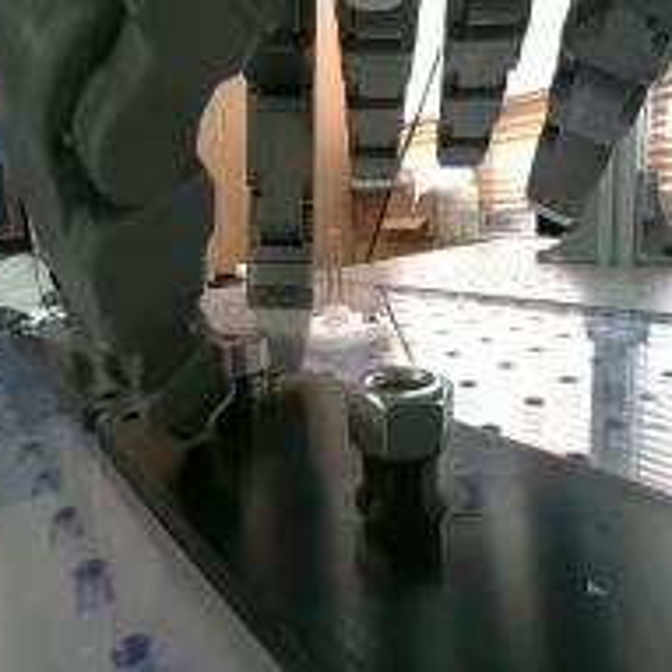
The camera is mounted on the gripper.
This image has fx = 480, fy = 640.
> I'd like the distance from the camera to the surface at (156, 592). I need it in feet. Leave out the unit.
0.3
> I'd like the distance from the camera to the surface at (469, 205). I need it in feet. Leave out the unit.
9.2
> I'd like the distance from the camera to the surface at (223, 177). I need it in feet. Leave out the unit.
9.1
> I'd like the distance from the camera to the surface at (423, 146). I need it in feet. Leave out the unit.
11.0
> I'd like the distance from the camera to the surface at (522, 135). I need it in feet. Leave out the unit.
8.2
